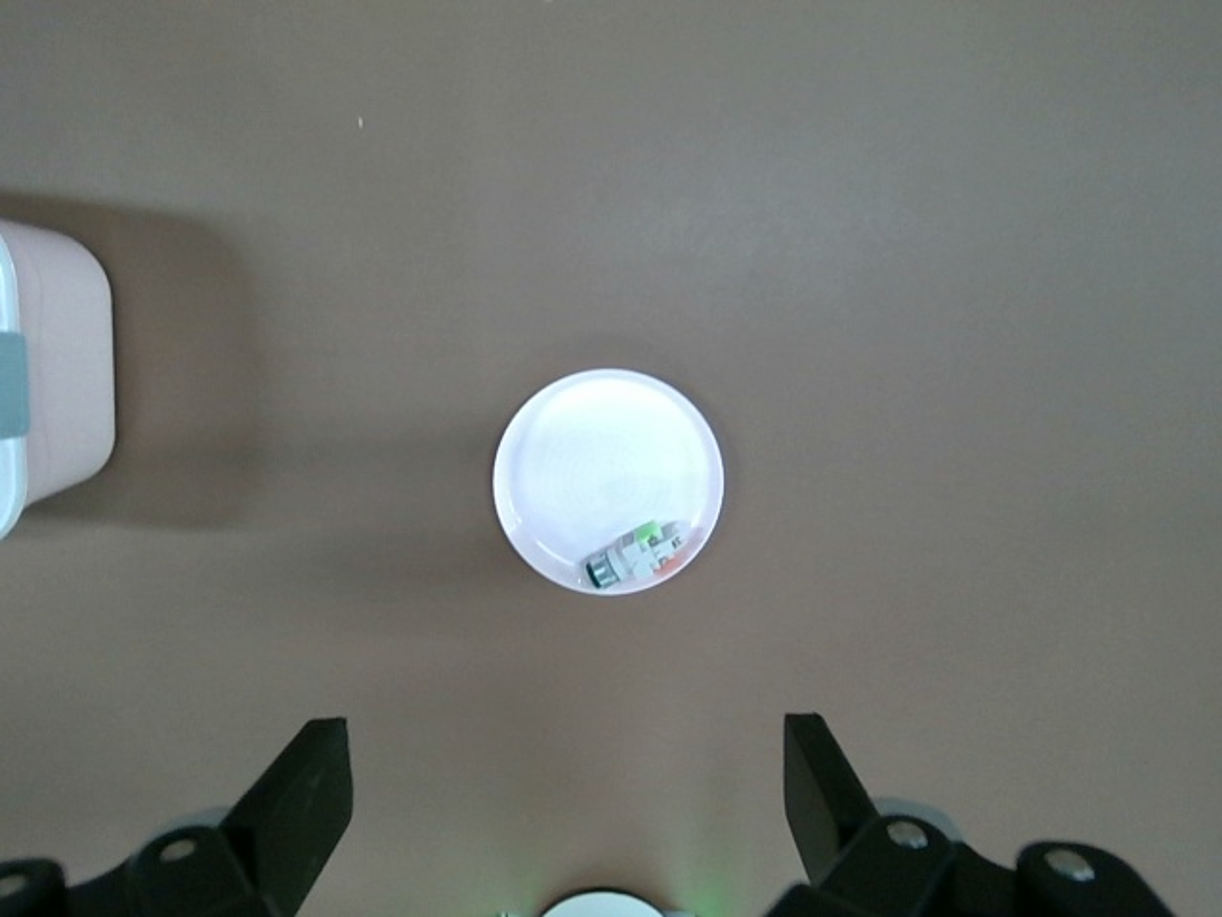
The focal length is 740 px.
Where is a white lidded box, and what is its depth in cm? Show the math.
Location: (48, 384)
Edges: (58, 234), (58, 491)
Apparent size = 491 − 234 = 257 px
Real size ≈ 18.7 cm
Distance from the camera = focal length × real size / apparent size = 740 × 18.7 / 257 = 53.8 cm
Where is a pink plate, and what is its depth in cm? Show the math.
Location: (592, 449)
Edges: (493, 482), (724, 482)
Apparent size = 724 − 493 = 231 px
Real size ≈ 18.7 cm
Distance from the camera = focal length × real size / apparent size = 740 × 18.7 / 231 = 59.9 cm
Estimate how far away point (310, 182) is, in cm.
56.5
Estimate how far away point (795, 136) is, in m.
0.558
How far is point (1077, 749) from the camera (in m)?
0.658
